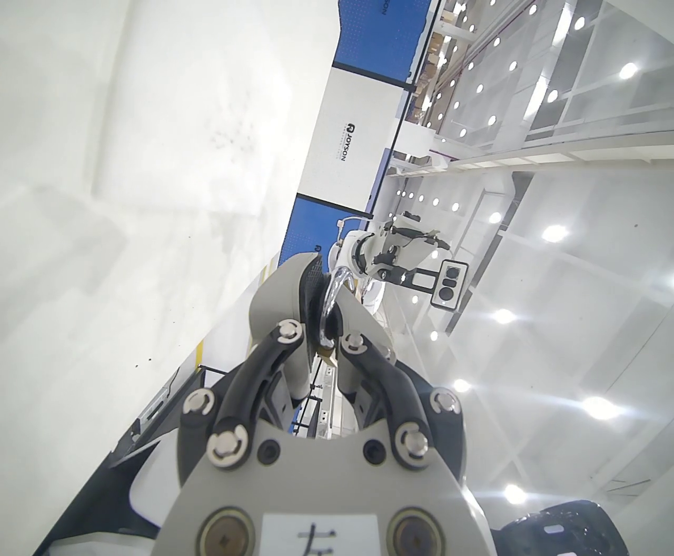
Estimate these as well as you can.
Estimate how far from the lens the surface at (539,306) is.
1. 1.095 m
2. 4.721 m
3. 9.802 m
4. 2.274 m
2. 4.721 m
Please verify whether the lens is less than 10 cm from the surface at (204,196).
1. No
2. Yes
1. No
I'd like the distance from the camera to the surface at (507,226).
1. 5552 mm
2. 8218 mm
1. 5552 mm
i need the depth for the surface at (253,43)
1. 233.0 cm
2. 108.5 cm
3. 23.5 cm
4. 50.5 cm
3. 23.5 cm
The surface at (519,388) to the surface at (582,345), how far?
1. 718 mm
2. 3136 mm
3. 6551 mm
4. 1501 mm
4. 1501 mm
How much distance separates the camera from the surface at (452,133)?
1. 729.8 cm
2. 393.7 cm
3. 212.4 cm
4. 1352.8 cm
1. 729.8 cm
